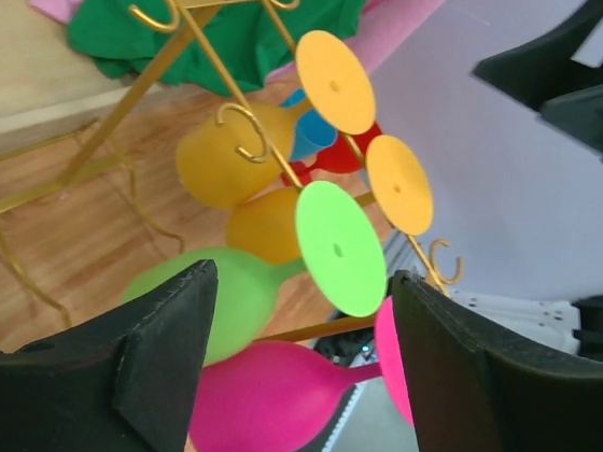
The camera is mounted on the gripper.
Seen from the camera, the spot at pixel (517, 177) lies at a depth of 30.2 in.
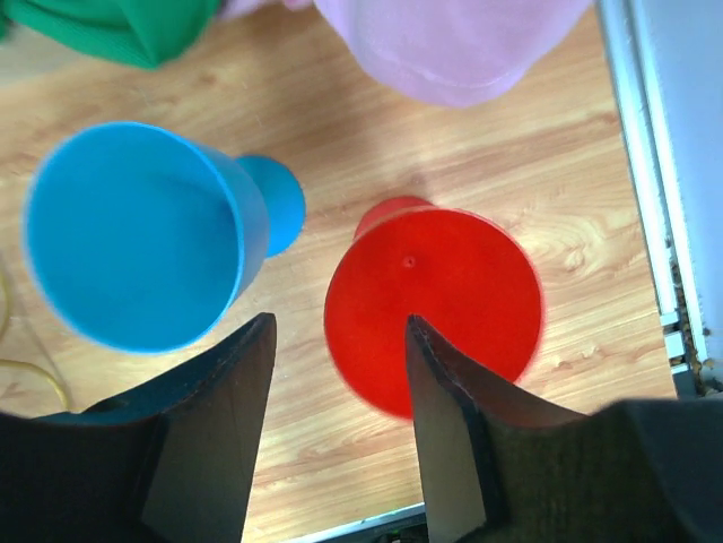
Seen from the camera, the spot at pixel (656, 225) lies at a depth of 14.4 in.
